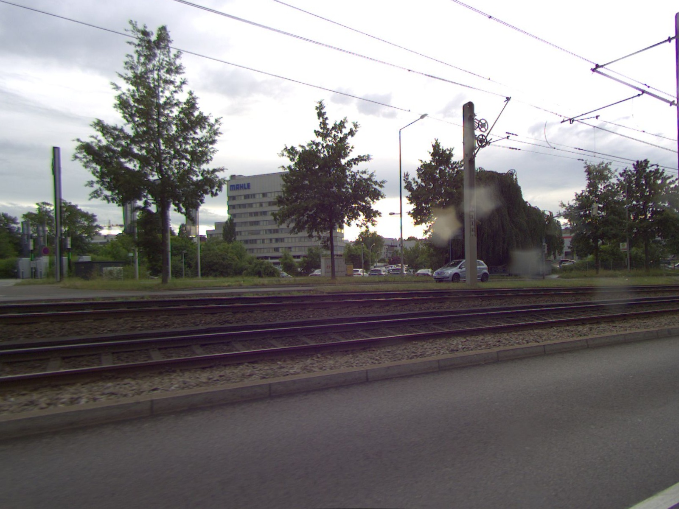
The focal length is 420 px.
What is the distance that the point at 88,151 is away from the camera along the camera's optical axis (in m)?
20.5

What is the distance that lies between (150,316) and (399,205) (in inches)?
990

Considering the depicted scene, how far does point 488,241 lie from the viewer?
1447 inches

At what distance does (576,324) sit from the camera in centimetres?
861

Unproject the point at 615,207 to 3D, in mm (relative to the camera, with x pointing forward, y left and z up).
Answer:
(40678, -27814, 4583)

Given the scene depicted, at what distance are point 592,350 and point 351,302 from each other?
19.2 feet

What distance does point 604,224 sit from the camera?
39.3 metres

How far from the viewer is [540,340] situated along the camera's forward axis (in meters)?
6.52

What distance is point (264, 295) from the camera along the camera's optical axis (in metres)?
11.5

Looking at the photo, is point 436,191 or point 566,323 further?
point 436,191

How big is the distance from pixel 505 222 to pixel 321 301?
29.9 metres

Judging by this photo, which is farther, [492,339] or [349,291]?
[349,291]

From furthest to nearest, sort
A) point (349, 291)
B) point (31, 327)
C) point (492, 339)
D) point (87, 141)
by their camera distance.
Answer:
point (87, 141) → point (349, 291) → point (31, 327) → point (492, 339)

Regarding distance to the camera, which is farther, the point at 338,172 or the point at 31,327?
the point at 338,172

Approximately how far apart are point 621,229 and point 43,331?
54.1 meters

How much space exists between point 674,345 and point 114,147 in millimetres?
23865

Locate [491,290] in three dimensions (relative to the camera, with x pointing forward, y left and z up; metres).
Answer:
(15.63, -5.82, -1.32)

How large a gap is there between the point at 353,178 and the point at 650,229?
126 feet

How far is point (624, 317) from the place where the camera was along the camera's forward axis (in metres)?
10.2

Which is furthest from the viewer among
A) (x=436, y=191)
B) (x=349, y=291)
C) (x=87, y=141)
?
(x=436, y=191)

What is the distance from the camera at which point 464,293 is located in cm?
1302

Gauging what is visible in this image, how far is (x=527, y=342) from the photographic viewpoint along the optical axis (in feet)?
21.0

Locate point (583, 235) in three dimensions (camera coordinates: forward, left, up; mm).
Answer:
(43919, -26436, 2003)
